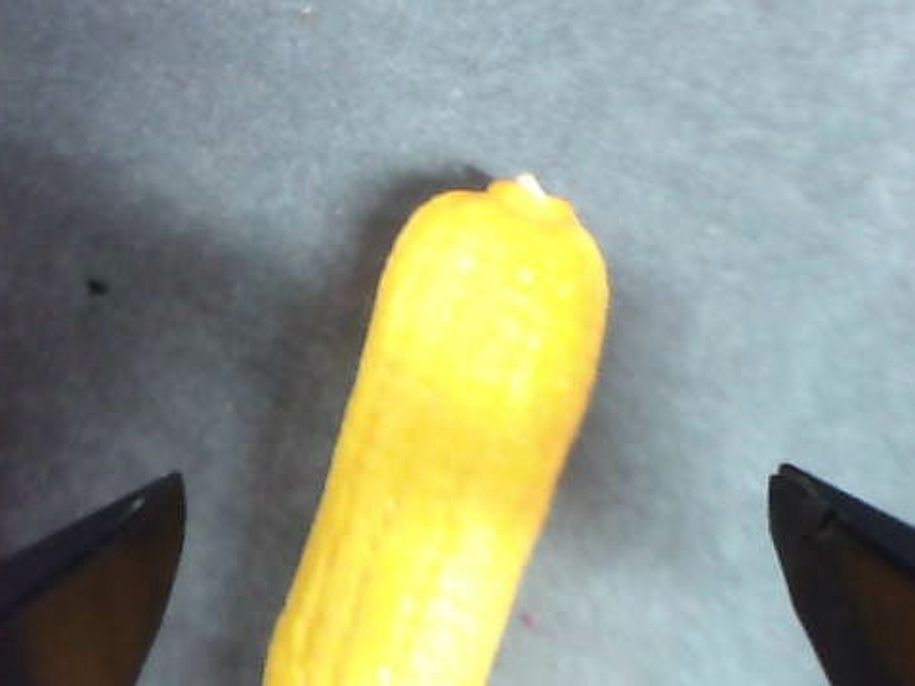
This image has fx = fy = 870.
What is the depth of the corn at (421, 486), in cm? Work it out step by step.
Physical size ≈ 3.8 cm
Edge pixels: (332, 459), (543, 523)
Apparent size = √((543 − 332)² + (523 − 459)²) = 220 px
Distance from the camera = focal length × physical size / apparent size = 870 × 3.8 / 220 = 15.0 cm
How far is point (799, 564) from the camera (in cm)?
12.2
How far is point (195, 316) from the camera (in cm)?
18.3
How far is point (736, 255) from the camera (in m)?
0.186
